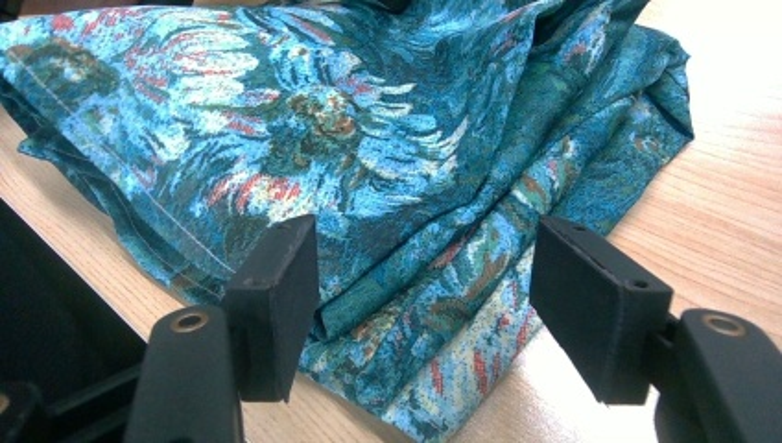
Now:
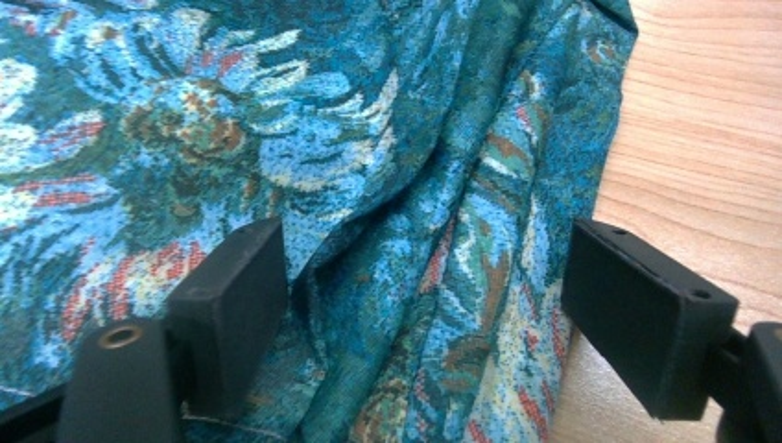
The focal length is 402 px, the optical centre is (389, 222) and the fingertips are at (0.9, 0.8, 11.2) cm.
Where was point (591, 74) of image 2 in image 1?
[630, 157]
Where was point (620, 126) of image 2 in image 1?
[639, 202]
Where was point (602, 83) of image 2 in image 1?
[636, 165]
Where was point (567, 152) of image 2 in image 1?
[586, 205]
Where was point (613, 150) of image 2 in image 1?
[626, 219]
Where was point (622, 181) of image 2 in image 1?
[622, 244]
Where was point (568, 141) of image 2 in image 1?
[592, 198]
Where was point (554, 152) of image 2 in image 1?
[575, 202]
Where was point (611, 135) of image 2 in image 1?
[629, 204]
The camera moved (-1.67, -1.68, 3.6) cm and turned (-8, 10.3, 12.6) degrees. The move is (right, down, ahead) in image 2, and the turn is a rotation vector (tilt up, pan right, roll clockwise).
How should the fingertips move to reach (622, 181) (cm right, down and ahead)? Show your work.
In image 1: (622, 244)
Lens distortion: small
Without the rotation = (622, 244) rotated by (8, -10.3, -12.6) degrees = (529, 148)
Parallax in x = 529 - 622 = -93 px
Pixels from centre = 529 - 389 = 140 px
Depth = (focal length * move right - pixels from centre * move ahead) / parallax = (402 * (-1.67) - 140 * 3.6) / (-93) = (-671.34 - 504) / (-93) = -1175.34 / (-93) = 12.6 cm
Right of the camera = (x - centre x) * depth / focal length = (622 - 389) * 12.6 / 402 = 7.3 cm
Down from the camera = (y - centre y) * depth / focal length = (181 - 222) * 12.6 / 402 = -1.3 cm
From the fingertips = (right, down, depth) - fingertips = (7.3, -1.3, 12.6) - (0.9, 0.8, 11.2) = (6.4, -2.1, 1.4) cm
If I closed now, would that point be between the fingertips? no
